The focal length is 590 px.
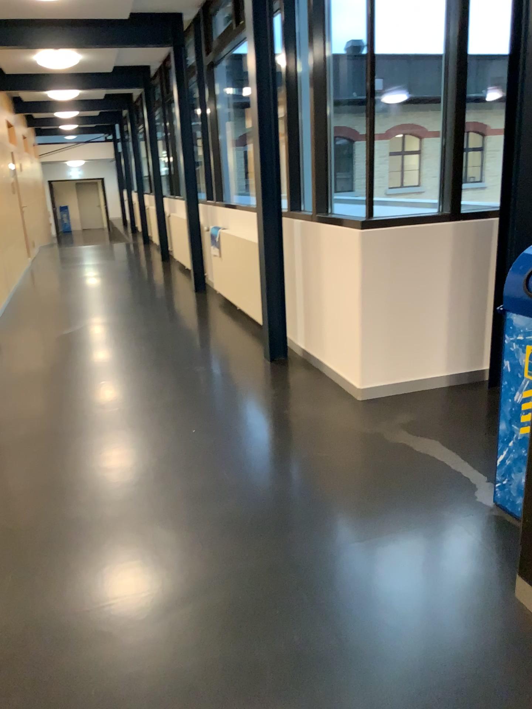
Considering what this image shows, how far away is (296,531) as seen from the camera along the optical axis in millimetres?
2389

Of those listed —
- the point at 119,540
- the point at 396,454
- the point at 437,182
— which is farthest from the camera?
the point at 437,182

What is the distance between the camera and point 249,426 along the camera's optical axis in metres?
3.44

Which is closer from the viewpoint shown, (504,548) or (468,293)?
(504,548)

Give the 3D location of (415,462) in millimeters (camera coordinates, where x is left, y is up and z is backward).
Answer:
(-747, -574, -2908)

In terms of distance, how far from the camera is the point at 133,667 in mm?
1759

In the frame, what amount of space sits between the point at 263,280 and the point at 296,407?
1217mm

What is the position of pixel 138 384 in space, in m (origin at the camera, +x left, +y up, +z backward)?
(0.90, -0.27, -4.17)

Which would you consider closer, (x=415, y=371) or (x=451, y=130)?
(x=451, y=130)

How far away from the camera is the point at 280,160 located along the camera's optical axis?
13.7 ft

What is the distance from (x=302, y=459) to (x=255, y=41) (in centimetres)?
291

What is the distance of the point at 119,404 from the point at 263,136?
2129 millimetres

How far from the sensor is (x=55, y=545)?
2383 millimetres

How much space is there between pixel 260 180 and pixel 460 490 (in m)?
2.64

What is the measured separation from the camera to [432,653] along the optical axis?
1757 millimetres

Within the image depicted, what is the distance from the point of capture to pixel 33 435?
3482 mm

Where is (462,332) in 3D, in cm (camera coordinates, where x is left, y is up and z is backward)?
(-129, 9, -383)

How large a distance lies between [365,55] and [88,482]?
9.03ft

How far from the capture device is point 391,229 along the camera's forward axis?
3473mm

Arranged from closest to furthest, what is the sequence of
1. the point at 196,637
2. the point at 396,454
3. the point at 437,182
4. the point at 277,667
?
1. the point at 277,667
2. the point at 196,637
3. the point at 396,454
4. the point at 437,182

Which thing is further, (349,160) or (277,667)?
(349,160)

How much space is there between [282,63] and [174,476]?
2.82m

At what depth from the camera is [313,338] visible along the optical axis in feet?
14.2
